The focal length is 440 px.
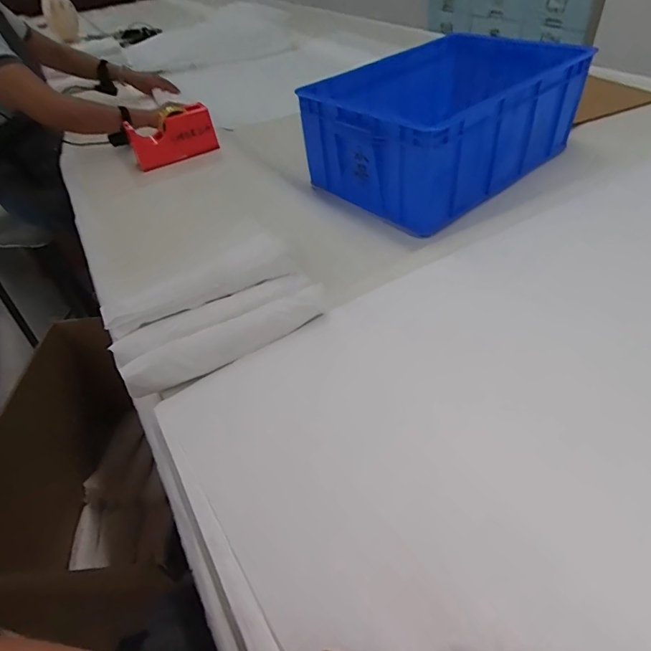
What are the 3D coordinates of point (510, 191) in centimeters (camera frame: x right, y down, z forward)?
(38.1, -27.7, 90.7)

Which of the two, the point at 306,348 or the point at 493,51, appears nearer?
the point at 306,348

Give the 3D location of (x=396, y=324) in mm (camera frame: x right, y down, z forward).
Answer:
(109, -2, 675)

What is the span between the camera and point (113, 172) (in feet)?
3.56

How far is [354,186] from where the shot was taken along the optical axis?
927 mm

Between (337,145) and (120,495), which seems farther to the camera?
(120,495)

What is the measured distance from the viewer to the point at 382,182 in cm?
83.6

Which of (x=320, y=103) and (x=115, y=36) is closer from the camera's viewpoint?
(x=320, y=103)

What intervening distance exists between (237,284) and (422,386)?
310 mm

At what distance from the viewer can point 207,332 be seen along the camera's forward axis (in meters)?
0.56

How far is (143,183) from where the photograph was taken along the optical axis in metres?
1.05

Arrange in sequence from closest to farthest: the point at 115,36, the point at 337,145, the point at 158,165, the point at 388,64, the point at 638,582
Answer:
the point at 638,582
the point at 337,145
the point at 388,64
the point at 158,165
the point at 115,36

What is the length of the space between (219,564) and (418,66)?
3.509 feet

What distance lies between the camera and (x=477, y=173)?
831mm

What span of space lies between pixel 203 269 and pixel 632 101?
3.845 feet

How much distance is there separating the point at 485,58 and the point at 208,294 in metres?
0.90

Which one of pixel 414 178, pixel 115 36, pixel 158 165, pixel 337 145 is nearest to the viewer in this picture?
pixel 414 178

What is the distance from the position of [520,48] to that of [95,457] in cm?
145.3

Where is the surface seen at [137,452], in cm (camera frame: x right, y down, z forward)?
(-50.1, 33.7, 116.9)

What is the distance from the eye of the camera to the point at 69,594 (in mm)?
654

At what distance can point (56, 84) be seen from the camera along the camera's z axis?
124.0cm

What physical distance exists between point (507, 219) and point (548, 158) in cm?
36.9

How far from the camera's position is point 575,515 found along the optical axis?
0.56m
